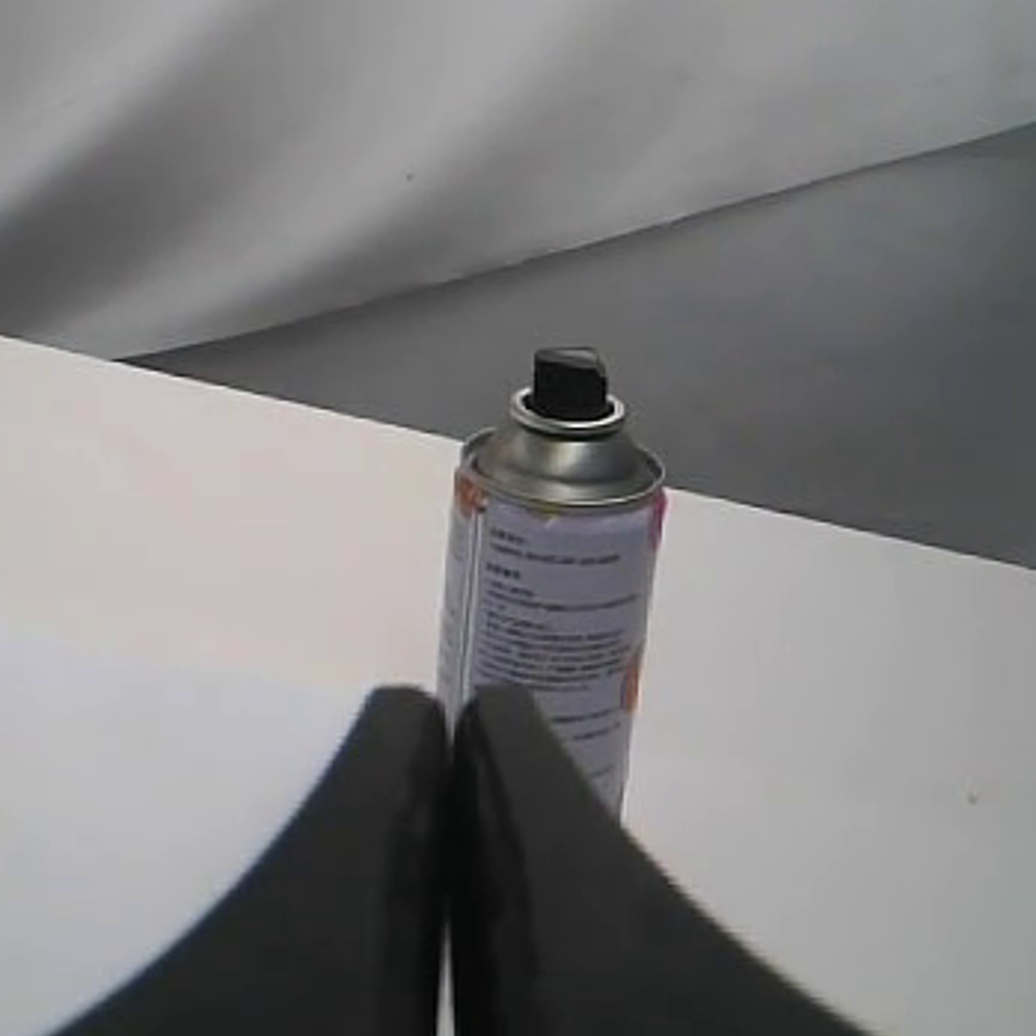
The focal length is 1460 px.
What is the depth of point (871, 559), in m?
0.67
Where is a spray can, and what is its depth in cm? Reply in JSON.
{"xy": [559, 506], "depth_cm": 40.7}
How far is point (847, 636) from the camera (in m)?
0.60
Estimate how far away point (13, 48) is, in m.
1.08
